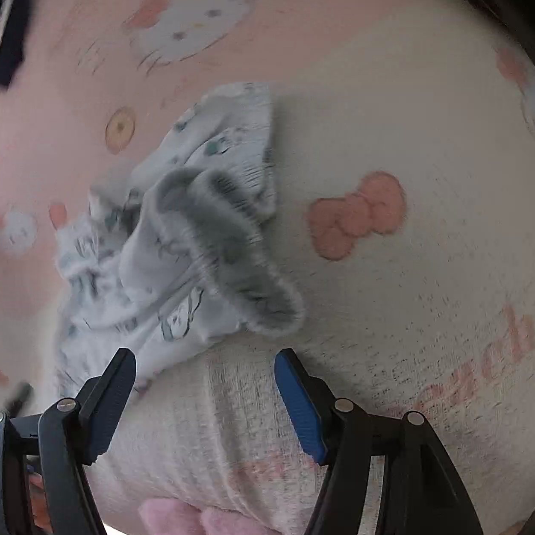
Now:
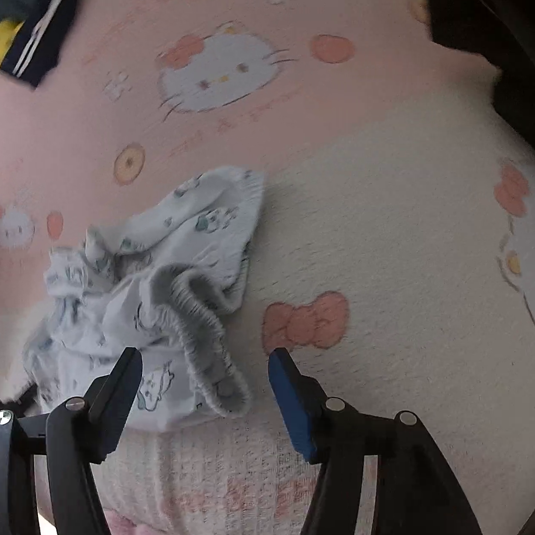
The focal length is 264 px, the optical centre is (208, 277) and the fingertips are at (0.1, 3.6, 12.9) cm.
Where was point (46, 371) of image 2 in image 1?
[74, 360]
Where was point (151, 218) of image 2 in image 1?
[155, 162]
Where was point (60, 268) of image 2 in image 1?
[69, 245]
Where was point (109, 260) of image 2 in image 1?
[119, 216]
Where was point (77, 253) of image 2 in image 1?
[83, 219]
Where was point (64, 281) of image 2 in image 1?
[76, 258]
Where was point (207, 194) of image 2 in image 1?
[210, 121]
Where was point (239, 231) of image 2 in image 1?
[255, 141]
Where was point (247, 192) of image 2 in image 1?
[253, 101]
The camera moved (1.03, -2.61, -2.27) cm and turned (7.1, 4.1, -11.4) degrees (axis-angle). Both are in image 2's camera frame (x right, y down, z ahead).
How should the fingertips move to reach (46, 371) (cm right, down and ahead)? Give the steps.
Same point in image 1: (74, 360)
Lens distortion: too large to triangulate
Estimated depth ≈ 25.8 cm
Right of the camera ≈ -19.3 cm
Down from the camera ≈ 11.2 cm
From the fingertips = (right, down, depth) − fingertips = (-19.3, 11.2, 25.8) − (0.1, 3.6, 12.9) = (-19.4, 7.6, 12.9) cm
Between the fingers? no
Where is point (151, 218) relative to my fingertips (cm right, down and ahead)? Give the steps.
Same point in image 1: (155, 162)
Lens distortion: too large to triangulate
Estimated depth ≈ 24.6 cm
Right of the camera = (x − centre x) × depth / focal length = (151 − 208) × 24.6 / 264 = -5.3 cm
Down from the camera = (y − centre y) × depth / focal length = (218 − 277) × 24.6 / 264 = -5.5 cm
From the fingertips = (right, down, depth) − fingertips = (-5.3, -5.5, 24.6) − (0.1, 3.6, 12.9) = (-5.4, -9.1, 11.7) cm
Between the fingers? no
